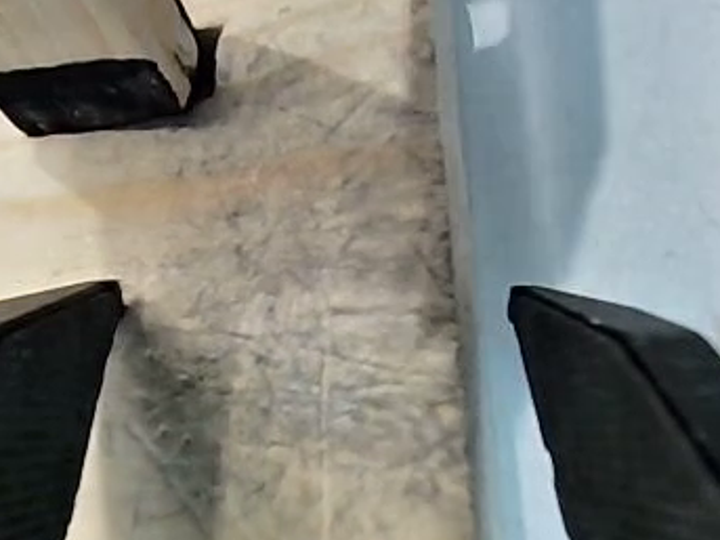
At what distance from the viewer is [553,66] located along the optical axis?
14.4cm

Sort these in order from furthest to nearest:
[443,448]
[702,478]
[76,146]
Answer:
[76,146], [443,448], [702,478]

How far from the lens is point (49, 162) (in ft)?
0.362

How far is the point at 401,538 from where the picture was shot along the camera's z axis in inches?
3.05

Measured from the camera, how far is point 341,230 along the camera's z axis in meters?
0.091

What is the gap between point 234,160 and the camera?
0.100 meters

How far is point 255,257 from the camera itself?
0.094m

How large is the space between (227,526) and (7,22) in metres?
0.077

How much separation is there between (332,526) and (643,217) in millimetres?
88

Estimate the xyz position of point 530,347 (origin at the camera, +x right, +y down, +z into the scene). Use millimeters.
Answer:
(24, 11, 91)

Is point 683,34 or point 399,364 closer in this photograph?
point 399,364

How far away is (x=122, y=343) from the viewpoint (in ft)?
0.316

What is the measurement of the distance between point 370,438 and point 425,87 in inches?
2.01

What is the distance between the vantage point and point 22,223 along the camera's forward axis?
0.108m

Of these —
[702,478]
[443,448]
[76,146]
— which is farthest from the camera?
[76,146]

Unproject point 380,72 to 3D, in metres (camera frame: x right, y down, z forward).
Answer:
(0.003, -0.030, 0.097)

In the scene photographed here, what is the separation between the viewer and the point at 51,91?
101 mm

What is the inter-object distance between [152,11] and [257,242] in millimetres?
39

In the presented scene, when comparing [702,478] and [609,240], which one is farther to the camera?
[609,240]

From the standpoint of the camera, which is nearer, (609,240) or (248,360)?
(248,360)

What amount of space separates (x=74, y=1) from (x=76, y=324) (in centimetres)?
4.5

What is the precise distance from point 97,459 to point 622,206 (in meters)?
0.107

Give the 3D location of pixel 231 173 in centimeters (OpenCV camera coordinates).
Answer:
(-2.0, -1.5, 9.9)
